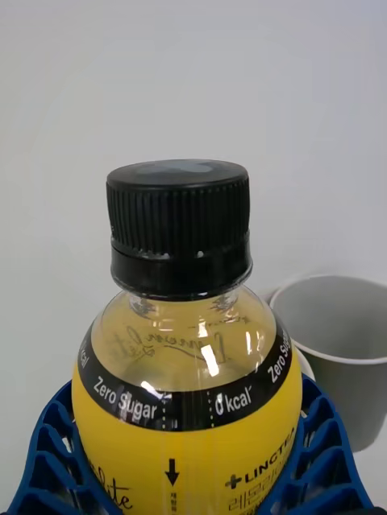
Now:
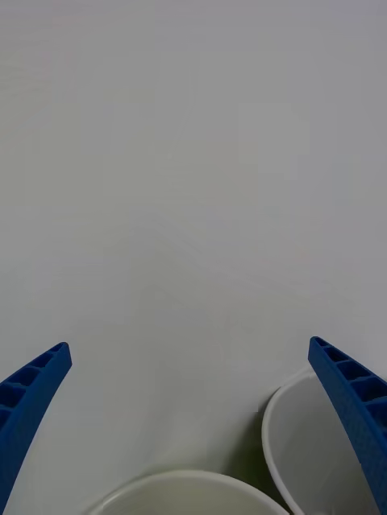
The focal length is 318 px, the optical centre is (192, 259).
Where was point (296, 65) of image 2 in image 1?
[278, 75]
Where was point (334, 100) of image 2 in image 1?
[308, 92]
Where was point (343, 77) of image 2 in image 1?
[315, 75]
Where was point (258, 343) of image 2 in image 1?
[265, 255]
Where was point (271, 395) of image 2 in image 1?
[276, 291]
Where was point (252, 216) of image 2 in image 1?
[255, 175]
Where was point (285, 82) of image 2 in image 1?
[271, 87]
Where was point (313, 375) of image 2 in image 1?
[306, 279]
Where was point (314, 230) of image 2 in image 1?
[299, 181]
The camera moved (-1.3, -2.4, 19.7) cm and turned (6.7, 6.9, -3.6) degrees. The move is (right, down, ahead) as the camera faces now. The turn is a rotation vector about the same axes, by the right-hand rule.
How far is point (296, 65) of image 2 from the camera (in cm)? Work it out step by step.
Match in image 1: (278, 75)
Lens distortion: small
Corrected for the turn = (278, 75) rotated by (-6.7, -6.9, 3.6) degrees = (244, 130)
Shift in y = 130 - 65 = 65 px
Pixels from centre = 130 - 259 = -129 px
Depth = (focal length * move down - pixels from centre * move ahead) / shift = (318 * (-2.4) - (-129) * 19.7) / 65 = (-763.2 - (-2541.3)) / 65 = 1778.1 / 65 = 27.4 cm
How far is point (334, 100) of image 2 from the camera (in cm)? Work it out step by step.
Match in image 1: (308, 92)
Lens distortion: small
Corrected for the turn = (308, 92) rotated by (-6.7, -6.9, 3.6) degrees = (270, 148)
Shift in x = 270 - 334 = -64 px
Pixels from centre = 270 - 192 = 78 px
Depth = (focal length * move right - pixels from centre * move ahead) / shift = (318 * (-1.3) - 78 * 19.7) / (-64) = (-413.4 - 1536.6) / (-64) = -1950 / (-64) = 30.5 cm
